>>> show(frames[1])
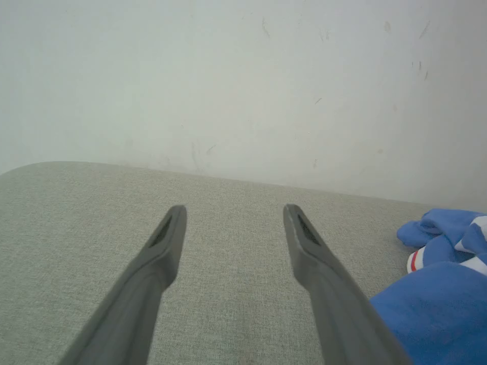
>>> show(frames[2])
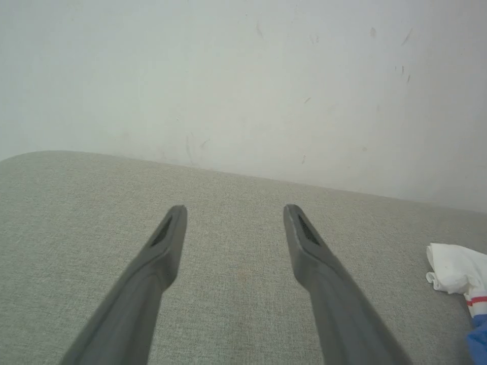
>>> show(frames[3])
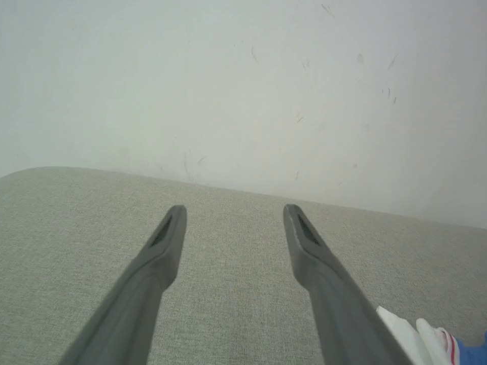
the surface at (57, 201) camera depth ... 34.4 cm
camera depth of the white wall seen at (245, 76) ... 49.8 cm
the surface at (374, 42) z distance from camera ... 45.9 cm
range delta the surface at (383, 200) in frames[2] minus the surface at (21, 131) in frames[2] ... -13.8 cm
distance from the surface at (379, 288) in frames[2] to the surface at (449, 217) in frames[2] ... 27.7 cm
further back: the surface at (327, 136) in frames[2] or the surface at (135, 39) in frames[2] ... the surface at (327, 136) in frames[2]
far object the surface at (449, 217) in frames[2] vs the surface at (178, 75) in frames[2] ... the surface at (178, 75) in frames[2]
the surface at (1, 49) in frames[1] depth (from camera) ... 46.0 cm
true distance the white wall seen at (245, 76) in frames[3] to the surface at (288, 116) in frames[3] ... 12.1 cm
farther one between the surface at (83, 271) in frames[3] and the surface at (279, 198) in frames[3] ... the surface at (279, 198) in frames[3]
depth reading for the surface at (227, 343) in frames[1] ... 18.2 cm
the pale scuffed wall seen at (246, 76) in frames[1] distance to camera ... 46.3 cm
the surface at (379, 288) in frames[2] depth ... 24.6 cm
